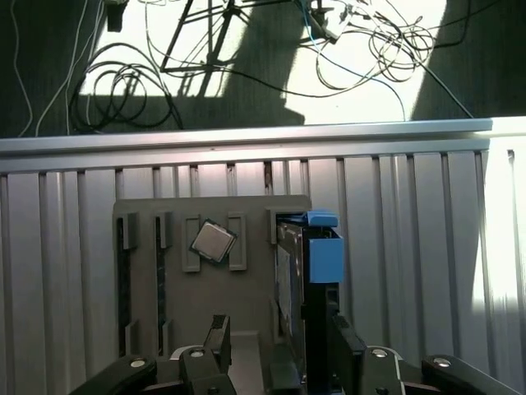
Prompt: Output the position of the disk relative to the camera: x, y, z in mm, axes x right, y down, z forward.
Response: (36, 33, 193)

Prompt: Assuming the axes x right, y down, z forward, what is the location of the chip in mm relative to the camera?
Response: (-50, 41, 328)

